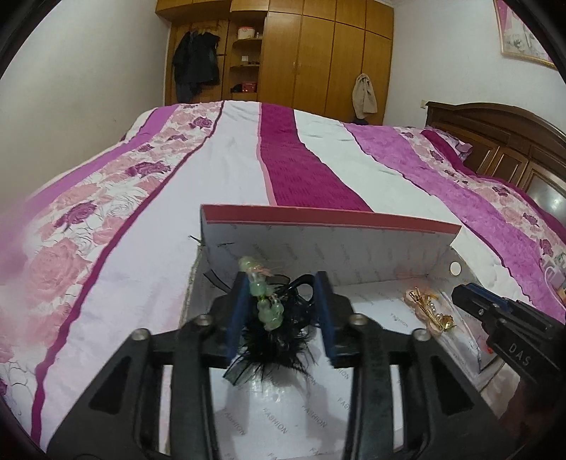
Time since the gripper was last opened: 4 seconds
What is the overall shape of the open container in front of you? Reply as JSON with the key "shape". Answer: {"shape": "rectangular"}
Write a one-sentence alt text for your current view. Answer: An open white box holding a few small trinkets sits on a bed with a floral cover, with a wooden wardrobe in the background.
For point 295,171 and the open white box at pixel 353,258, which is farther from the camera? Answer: Point 295,171
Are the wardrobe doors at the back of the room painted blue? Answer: No, they're a wooden brown.
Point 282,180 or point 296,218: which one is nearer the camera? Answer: Point 296,218
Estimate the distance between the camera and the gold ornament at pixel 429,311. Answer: Approximately 16.8 centimeters
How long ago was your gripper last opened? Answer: 4 seconds ago
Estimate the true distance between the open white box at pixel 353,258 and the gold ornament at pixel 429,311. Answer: Approximately 10.3 centimeters
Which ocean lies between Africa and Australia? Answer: The Indian Ocean
